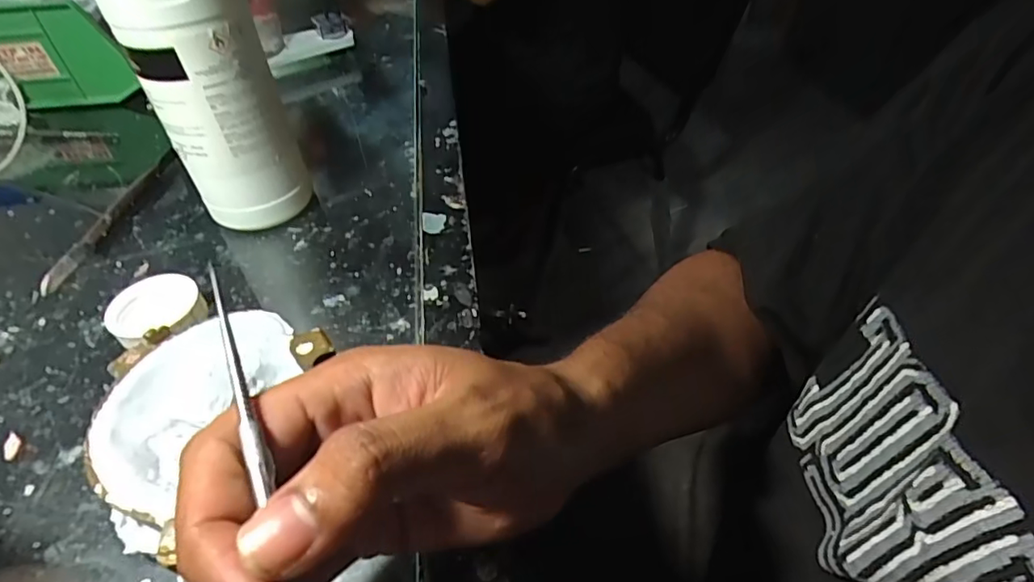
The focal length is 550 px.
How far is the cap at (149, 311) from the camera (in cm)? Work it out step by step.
Opposite edges: (108, 332), (198, 286)
Physical size ≈ 5.5 cm
Apparent size = √((198 - 108)² + (332 - 286)²) = 101 px
Distance = focal length × physical size / apparent size = 550 × 5.5 / 101 = 30.0 cm
